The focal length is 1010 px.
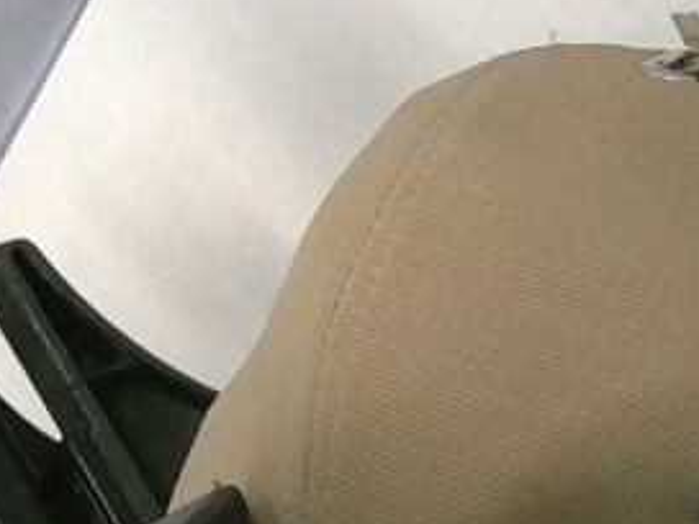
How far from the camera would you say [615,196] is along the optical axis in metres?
0.148

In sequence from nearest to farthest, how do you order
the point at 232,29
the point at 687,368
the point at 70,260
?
the point at 687,368 < the point at 232,29 < the point at 70,260

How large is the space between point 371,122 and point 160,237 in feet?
0.434

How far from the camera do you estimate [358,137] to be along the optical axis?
46.0 centimetres

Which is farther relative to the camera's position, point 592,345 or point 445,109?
point 445,109

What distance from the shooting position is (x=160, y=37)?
21.33 inches

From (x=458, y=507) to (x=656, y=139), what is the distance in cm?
6.5

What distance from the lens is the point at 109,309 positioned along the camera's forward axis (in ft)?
1.777

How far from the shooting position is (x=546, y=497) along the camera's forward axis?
13.1cm

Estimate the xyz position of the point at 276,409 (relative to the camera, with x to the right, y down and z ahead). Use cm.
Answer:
(-1.0, 2.1, 14.6)

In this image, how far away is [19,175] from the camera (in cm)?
59.4

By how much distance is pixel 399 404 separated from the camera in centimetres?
13.8

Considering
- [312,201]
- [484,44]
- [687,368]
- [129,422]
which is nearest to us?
[687,368]

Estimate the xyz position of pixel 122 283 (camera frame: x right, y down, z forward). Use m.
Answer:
(-0.113, 0.013, 0.538)

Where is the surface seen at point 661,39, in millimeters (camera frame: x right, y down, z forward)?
(118, -84, 382)

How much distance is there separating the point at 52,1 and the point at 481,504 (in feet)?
1.829

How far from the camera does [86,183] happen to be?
0.562 meters

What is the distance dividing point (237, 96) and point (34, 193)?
0.146 meters

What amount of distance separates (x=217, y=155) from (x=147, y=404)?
259mm

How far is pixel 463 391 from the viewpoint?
5.39 inches

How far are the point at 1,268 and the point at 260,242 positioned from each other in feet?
0.768

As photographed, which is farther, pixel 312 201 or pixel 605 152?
pixel 312 201

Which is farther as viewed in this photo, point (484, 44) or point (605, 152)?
point (484, 44)
